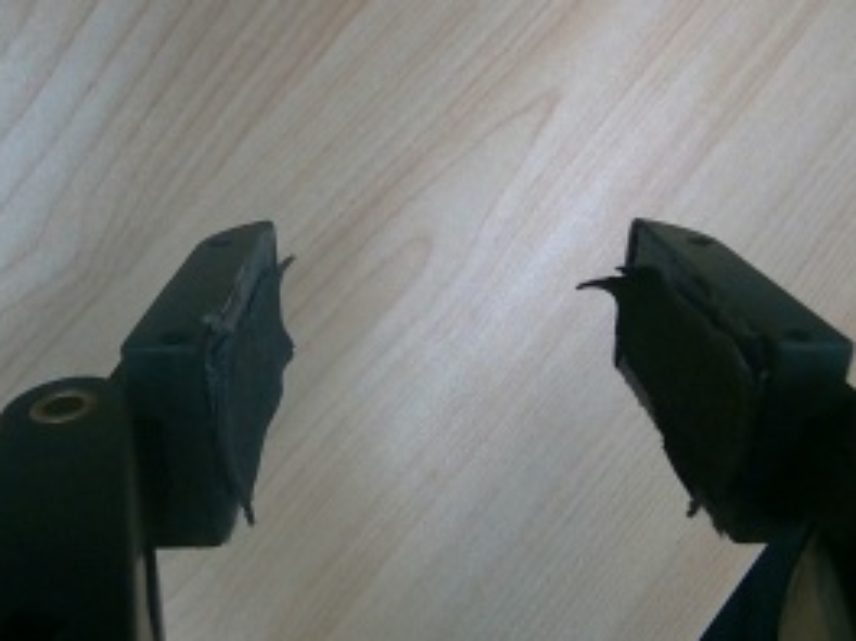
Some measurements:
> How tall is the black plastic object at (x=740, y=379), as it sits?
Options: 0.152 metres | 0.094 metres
0.094 metres
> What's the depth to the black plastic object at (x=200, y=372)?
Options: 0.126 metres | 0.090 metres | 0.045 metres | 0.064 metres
0.090 metres
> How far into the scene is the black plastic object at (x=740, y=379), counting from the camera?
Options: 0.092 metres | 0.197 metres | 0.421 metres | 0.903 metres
0.092 metres
